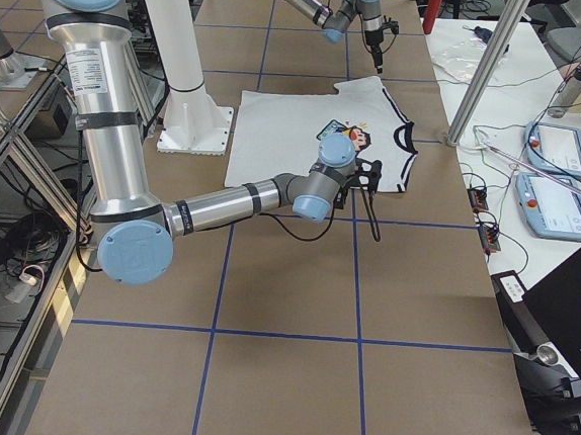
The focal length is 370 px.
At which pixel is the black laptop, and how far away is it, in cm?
(558, 328), 93.3 cm
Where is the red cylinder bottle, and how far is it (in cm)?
(434, 5), 199.8 cm
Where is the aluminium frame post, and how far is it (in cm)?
(489, 64), 115.8 cm
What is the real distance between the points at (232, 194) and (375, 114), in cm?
93.2
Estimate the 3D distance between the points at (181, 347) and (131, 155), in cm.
58.8
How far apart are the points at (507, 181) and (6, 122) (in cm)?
202.9
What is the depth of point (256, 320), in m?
1.038
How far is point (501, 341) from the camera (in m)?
1.003
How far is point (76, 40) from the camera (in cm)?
54.6
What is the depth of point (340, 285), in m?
1.098
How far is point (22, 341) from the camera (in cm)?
171.7
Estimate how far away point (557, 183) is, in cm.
143.0
